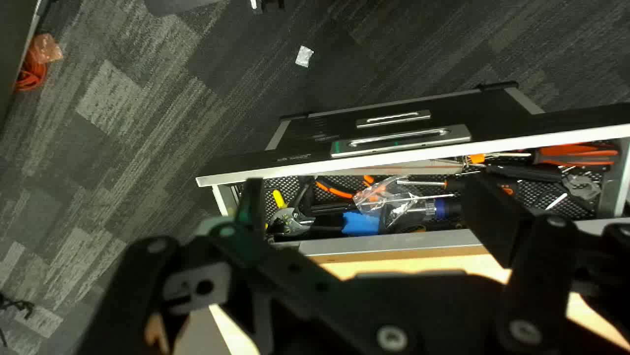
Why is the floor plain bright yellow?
It isn't; the floor is dark grey with a patchy, streaked pattern.

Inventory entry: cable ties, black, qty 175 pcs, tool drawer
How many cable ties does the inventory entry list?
The entry lists 175 pcs of black cable ties.

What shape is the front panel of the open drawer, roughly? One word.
Rectangular

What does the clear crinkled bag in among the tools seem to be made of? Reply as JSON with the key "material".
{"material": "plastic"}

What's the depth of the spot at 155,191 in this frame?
1.71 m

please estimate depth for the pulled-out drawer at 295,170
0.63 m

